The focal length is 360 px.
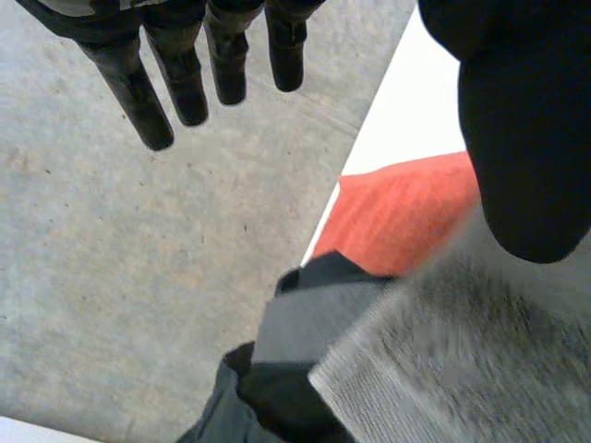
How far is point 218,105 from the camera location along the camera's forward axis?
1.723 feet

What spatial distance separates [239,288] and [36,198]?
30.1 cm

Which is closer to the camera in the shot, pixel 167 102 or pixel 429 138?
pixel 429 138

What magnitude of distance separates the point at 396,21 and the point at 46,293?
0.662 meters

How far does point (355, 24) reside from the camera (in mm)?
563

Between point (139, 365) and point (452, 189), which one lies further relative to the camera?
point (139, 365)

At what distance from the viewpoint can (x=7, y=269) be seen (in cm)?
48.0

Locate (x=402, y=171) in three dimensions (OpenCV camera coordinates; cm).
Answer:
(9.9, -5.0, 33.8)

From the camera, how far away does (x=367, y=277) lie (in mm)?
196

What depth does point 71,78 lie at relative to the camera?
1.582 ft

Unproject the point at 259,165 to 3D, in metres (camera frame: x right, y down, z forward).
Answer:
(-0.056, -0.088, 0.545)

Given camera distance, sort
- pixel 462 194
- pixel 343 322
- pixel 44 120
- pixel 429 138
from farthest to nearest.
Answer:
pixel 44 120, pixel 429 138, pixel 462 194, pixel 343 322

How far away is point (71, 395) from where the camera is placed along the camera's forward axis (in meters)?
0.508

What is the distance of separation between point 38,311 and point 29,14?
0.393 m

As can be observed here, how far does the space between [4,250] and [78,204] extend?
111mm

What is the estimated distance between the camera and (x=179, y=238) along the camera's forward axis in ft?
1.725

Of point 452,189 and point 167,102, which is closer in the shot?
point 452,189

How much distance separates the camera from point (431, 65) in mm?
404

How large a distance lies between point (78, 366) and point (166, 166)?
31.0 centimetres

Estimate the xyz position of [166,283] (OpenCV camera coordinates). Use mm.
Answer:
(-189, 86, 526)

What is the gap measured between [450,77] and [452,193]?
0.160 m

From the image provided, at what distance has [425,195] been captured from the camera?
0.283 metres

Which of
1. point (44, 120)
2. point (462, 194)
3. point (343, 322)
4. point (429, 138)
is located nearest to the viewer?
point (343, 322)
